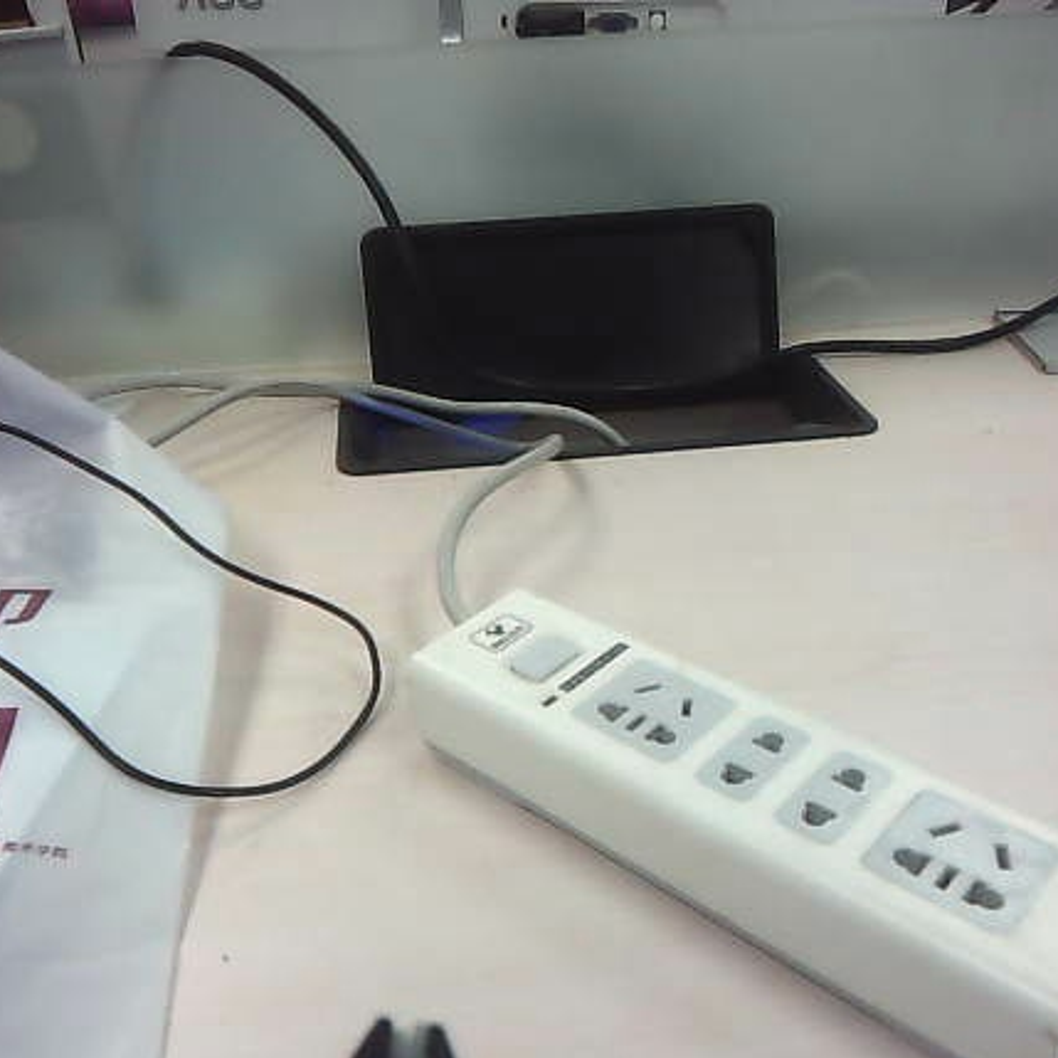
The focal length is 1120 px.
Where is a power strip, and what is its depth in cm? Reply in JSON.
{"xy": [970, 923], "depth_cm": 24.1}
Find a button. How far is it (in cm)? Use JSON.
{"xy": [541, 659], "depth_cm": 33.1}
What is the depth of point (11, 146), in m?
0.574
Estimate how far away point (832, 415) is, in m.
0.563
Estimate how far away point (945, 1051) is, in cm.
24.7
